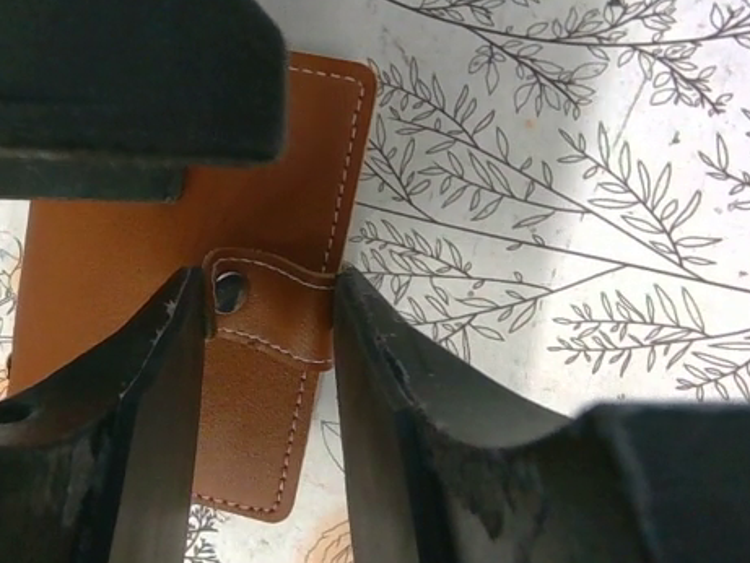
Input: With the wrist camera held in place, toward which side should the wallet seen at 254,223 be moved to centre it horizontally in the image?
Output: right
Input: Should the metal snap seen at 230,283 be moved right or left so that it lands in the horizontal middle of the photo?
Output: right
